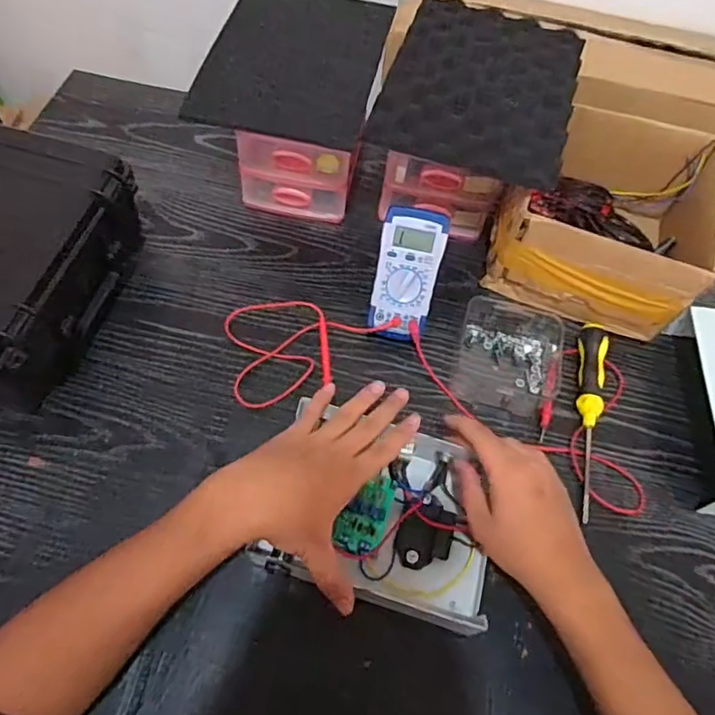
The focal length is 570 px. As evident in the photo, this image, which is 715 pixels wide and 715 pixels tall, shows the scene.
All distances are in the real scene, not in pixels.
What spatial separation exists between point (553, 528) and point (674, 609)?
19.8cm

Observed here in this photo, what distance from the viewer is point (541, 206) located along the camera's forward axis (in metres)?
0.73

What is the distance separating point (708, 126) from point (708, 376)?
58.2 cm

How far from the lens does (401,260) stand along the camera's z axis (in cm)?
60.1

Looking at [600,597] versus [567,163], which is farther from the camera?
[567,163]

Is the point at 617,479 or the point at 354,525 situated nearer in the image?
the point at 354,525

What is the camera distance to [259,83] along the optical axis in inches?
24.05

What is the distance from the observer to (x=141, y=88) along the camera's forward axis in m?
0.83

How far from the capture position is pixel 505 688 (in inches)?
19.62

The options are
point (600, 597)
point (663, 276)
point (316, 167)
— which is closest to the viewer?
point (600, 597)

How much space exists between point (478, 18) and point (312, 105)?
217mm

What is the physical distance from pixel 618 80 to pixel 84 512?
105.8 centimetres

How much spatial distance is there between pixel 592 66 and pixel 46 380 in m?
1.00

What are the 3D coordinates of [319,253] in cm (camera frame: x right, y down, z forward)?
(-4.9, -13.2, 69.7)

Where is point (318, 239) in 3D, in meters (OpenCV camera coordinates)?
(-0.051, -0.152, 0.710)

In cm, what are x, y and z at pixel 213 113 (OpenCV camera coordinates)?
(-16.1, -27.1, 60.4)

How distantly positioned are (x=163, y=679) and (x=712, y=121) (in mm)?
1097

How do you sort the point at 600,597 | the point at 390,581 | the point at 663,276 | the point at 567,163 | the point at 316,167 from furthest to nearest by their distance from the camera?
the point at 567,163 → the point at 316,167 → the point at 663,276 → the point at 390,581 → the point at 600,597

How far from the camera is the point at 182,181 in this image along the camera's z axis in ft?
2.40

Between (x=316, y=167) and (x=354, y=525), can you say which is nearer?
(x=354, y=525)

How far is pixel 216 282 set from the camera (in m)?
0.65

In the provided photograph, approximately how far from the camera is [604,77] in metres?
0.99

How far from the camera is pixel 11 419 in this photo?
0.56m
